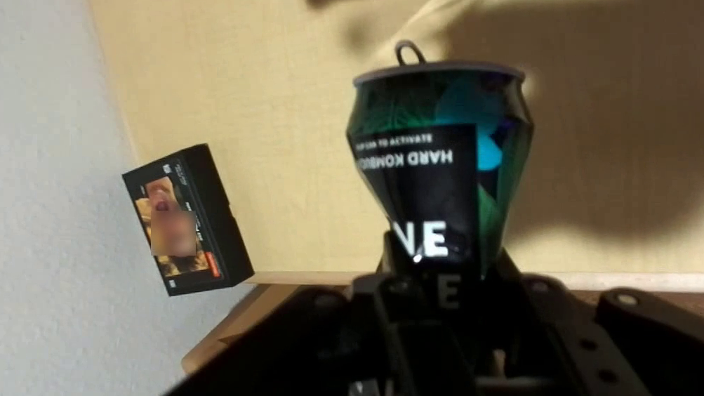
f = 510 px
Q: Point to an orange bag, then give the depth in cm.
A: no orange bag in view
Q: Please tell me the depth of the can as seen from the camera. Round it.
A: approx. 13 cm
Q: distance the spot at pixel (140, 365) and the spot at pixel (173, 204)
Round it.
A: approx. 28 cm
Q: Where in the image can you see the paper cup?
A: not in the image
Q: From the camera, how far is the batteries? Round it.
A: can't see any batteries
